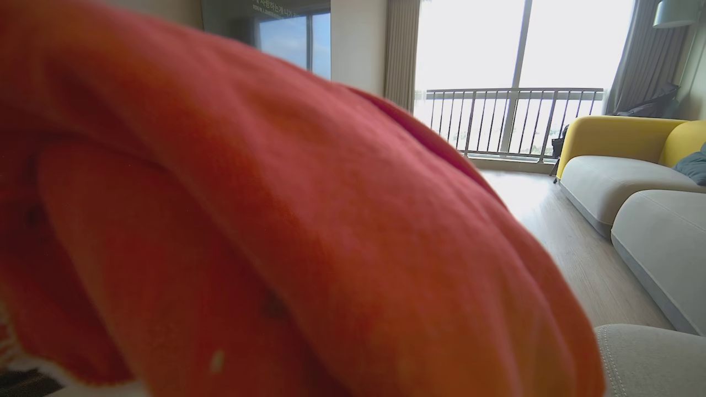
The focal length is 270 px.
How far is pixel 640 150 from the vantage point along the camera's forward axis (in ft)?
5.619

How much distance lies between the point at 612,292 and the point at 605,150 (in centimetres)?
141.9

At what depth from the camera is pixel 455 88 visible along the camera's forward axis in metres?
3.015

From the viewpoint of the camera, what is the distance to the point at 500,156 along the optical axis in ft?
9.699

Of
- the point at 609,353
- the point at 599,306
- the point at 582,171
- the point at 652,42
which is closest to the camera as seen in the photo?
the point at 609,353

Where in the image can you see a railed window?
[512,122]

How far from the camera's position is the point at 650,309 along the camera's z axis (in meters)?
0.849

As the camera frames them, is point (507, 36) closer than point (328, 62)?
No

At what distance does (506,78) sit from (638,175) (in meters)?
1.965

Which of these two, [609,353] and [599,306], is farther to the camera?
[599,306]

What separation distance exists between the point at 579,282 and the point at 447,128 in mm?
2432

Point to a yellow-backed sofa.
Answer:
[623, 160]

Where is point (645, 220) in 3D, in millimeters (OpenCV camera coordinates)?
(1079, 85, 956)

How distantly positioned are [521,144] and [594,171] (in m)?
1.550

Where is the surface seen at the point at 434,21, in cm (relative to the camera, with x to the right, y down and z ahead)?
(89.6, -192.2, 292.2)

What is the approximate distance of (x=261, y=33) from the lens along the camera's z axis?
1.578 metres

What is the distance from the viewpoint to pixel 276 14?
1.638 metres

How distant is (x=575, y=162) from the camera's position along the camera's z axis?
186.4cm

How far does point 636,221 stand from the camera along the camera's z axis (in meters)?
1.016
